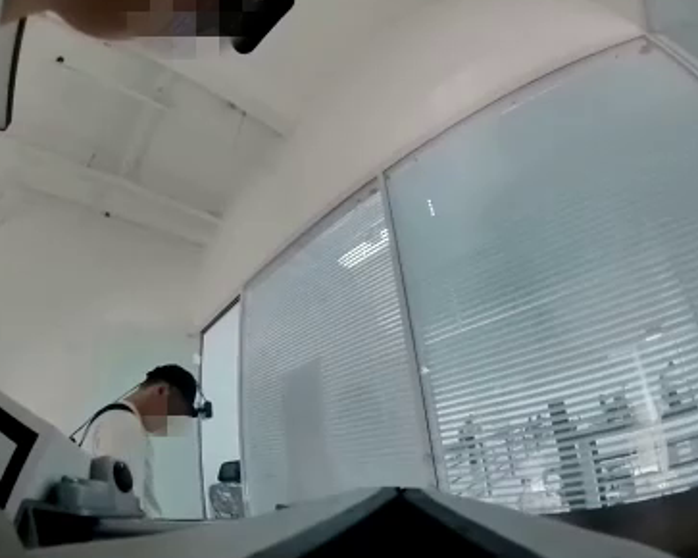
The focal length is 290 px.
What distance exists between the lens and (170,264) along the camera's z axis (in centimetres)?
275.5

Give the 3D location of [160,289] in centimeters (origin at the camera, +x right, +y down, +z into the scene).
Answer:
(-175.6, 4.1, 257.5)

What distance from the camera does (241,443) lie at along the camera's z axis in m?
1.491

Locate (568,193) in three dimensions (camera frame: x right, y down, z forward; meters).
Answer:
(0.580, -0.262, 0.661)

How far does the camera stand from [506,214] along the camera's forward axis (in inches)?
30.80

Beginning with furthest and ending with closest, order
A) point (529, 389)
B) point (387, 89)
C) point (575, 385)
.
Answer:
1. point (387, 89)
2. point (529, 389)
3. point (575, 385)

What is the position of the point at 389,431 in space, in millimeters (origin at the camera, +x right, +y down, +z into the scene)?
(118, 485, 833)

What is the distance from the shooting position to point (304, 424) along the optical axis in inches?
44.92

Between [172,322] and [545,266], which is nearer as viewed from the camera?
[545,266]

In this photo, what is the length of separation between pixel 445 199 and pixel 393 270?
0.308 meters

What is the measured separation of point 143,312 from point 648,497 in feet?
10.468

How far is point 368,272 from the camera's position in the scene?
1135 mm

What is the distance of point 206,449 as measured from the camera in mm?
2003

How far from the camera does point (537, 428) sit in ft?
1.732

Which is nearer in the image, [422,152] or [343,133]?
[422,152]

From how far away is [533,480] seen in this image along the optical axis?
1.585ft

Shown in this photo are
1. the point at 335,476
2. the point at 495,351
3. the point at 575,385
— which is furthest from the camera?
the point at 335,476

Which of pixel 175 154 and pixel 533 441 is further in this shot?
pixel 175 154

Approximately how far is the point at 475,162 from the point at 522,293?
0.503m

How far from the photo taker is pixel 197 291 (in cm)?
282.8

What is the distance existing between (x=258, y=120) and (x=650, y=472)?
2900 millimetres

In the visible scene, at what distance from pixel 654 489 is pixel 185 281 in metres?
3.362

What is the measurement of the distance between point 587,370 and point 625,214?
1.339ft
